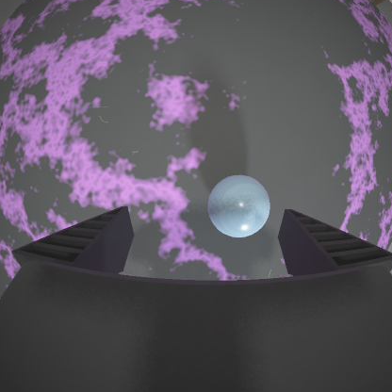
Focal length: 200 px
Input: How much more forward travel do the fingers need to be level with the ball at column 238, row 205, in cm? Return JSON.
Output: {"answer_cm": 5.6}
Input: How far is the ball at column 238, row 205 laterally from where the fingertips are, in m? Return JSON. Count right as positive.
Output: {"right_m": 0.024}
